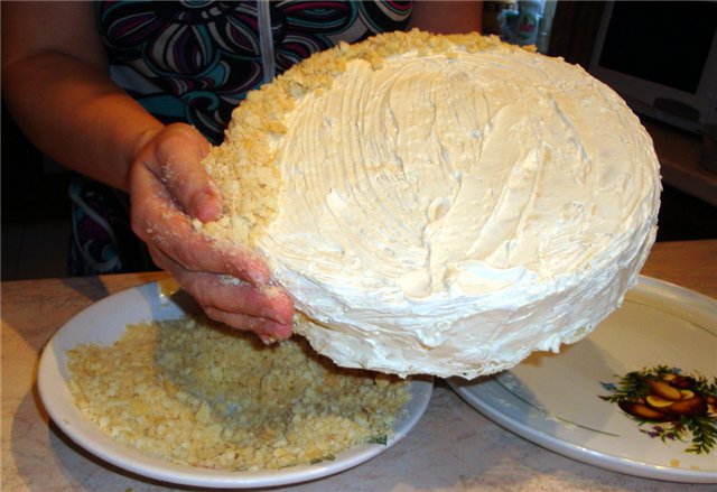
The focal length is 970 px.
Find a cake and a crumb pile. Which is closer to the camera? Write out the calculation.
Cake: pixel (438, 202), depth ≈ 52.5 cm
Crumb pile: pixel (229, 396), depth ≈ 61.3 cm
Depths: 52.5 < 61.3
Answer: cake
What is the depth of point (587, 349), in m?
0.676
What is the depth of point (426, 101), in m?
0.567
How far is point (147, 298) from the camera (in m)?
0.687
